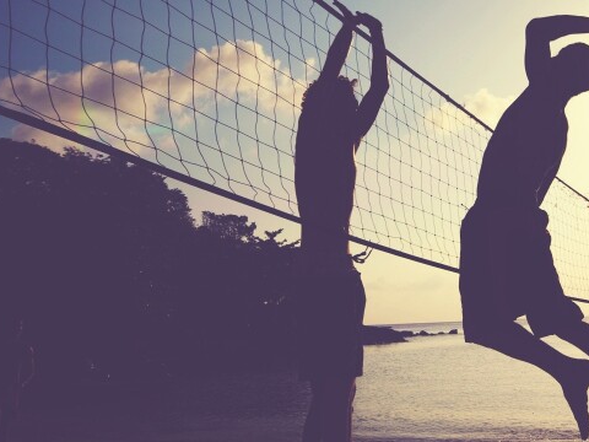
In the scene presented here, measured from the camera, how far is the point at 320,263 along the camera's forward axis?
2831 millimetres

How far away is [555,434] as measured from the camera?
1236cm

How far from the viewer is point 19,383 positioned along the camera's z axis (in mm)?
4148

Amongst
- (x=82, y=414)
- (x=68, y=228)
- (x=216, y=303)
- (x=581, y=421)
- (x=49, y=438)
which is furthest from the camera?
(x=216, y=303)

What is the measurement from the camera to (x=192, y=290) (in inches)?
1557

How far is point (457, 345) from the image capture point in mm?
78782

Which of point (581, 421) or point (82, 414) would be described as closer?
point (581, 421)

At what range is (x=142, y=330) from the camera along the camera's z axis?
25383mm

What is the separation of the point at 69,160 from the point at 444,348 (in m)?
56.0

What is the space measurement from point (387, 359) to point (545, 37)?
54093 mm

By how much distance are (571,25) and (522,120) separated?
19.1 inches

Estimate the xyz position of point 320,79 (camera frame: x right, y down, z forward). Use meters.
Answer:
(0.13, -0.73, 3.06)

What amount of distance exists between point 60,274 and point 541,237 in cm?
2183

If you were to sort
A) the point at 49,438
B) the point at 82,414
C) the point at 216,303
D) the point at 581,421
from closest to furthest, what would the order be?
the point at 581,421 → the point at 49,438 → the point at 82,414 → the point at 216,303

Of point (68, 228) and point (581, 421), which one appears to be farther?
point (68, 228)

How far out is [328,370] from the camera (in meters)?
2.75

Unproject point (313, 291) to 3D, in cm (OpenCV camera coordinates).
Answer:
(9, 33, 278)

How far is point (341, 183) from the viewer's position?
2897mm

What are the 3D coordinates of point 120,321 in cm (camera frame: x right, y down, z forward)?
(-718, 414, 2433)

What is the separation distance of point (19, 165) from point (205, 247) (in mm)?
16549

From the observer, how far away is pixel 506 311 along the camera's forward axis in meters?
2.63

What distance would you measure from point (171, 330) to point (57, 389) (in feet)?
27.2
